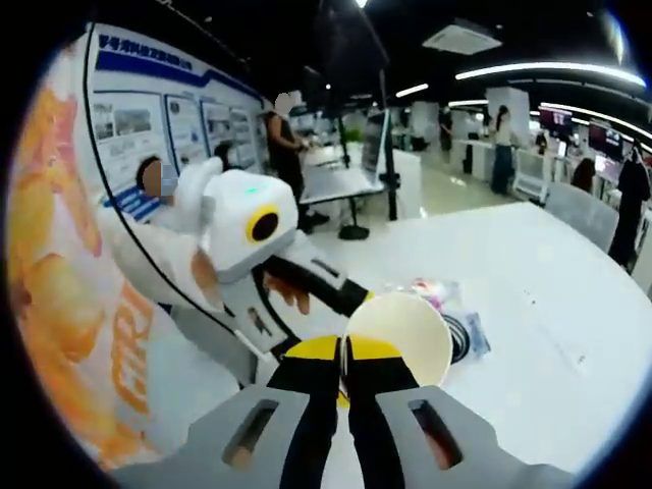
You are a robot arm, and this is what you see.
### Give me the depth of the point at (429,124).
4.206 m

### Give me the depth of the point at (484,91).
3.074 m

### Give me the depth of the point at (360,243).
0.654 m

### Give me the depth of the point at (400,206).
2.101 m

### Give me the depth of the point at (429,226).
0.693 m

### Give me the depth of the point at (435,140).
4.324 m

